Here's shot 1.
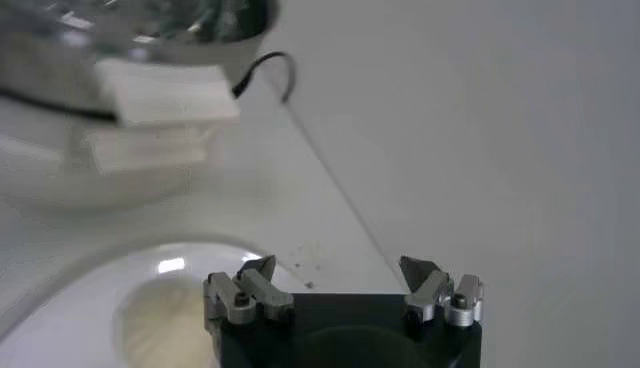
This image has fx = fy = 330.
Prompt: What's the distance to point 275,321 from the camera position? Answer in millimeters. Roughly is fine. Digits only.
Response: 144

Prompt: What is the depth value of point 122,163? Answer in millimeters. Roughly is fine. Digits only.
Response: 230

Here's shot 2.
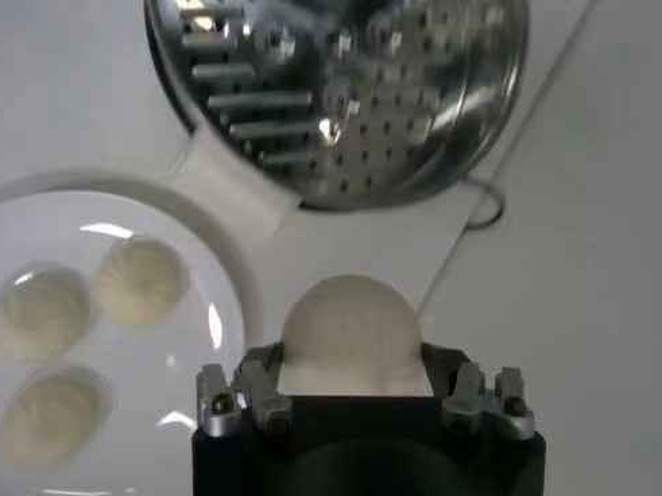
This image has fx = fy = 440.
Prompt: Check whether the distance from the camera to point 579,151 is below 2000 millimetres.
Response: yes

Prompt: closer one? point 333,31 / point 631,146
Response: point 333,31

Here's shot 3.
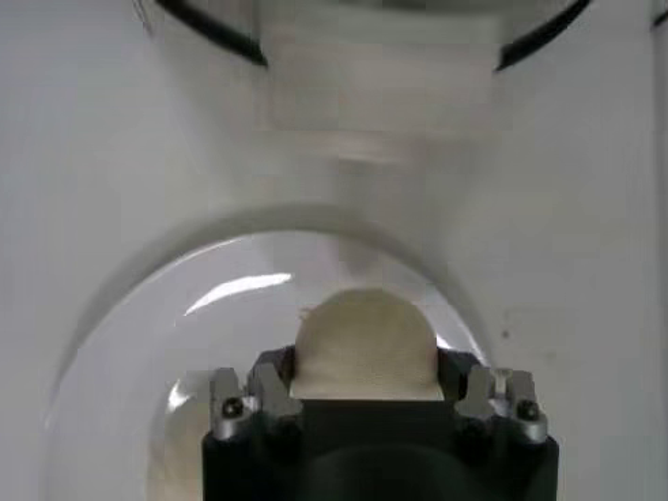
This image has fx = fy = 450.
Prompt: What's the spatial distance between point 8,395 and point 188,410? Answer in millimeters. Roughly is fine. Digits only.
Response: 124

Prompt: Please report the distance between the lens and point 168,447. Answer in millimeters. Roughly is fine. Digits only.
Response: 317

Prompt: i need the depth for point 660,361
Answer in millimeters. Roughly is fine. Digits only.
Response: 388

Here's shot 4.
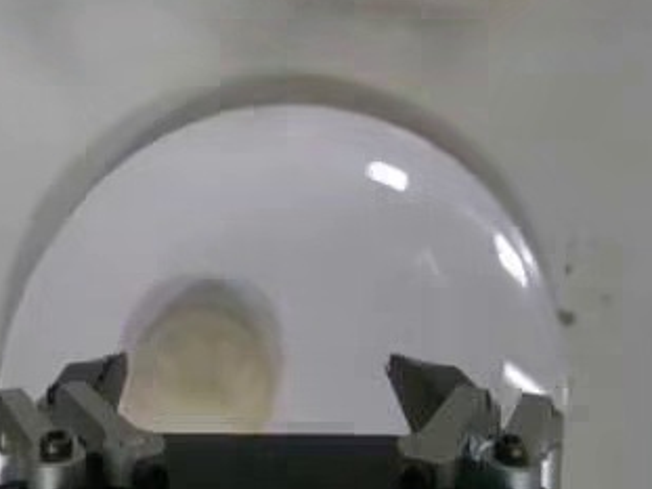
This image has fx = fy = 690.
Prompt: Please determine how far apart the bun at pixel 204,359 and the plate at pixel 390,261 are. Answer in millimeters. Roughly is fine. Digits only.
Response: 121

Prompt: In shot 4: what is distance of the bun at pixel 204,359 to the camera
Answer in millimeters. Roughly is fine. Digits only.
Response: 375

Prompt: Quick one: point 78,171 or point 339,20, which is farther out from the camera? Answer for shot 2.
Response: point 78,171

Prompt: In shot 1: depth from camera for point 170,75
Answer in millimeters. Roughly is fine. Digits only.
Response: 204

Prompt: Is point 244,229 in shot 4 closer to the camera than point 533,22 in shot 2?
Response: yes

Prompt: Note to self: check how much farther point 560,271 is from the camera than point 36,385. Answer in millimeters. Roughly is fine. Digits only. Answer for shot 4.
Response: 109

